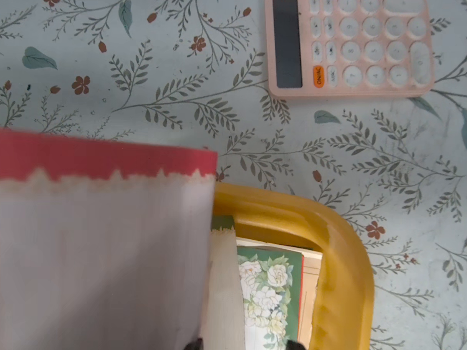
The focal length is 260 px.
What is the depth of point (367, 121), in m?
0.225
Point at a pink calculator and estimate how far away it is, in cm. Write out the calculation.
Location: (349, 44)
Opposite edges: (267, 43), (431, 42)
Apparent size = √((431 − 267)² + (43 − 42)²) = 164 px
True size ≈ 14.0 cm
Depth = focal length × true size / apparent size = 260 × 14.0 / 164 = 22.2 cm
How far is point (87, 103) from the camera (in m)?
0.228
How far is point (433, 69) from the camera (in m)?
0.224
